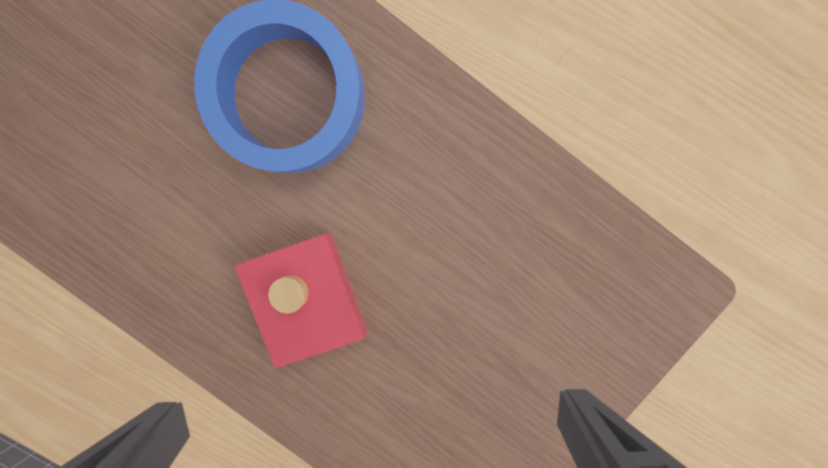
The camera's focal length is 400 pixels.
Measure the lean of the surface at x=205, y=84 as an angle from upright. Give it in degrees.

90 degrees.

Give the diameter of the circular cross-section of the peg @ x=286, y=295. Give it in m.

0.024 m.

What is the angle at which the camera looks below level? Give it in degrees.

84 degrees.

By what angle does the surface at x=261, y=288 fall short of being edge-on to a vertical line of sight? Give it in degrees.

90 degrees.

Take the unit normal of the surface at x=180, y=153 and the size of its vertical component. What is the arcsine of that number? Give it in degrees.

90 degrees.

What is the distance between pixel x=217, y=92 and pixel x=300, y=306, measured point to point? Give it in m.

0.146 m.

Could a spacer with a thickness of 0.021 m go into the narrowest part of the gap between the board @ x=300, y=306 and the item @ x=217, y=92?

Yes.

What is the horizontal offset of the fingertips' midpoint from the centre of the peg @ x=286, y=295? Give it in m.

0.082 m.

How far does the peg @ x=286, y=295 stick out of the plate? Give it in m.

0.008 m.

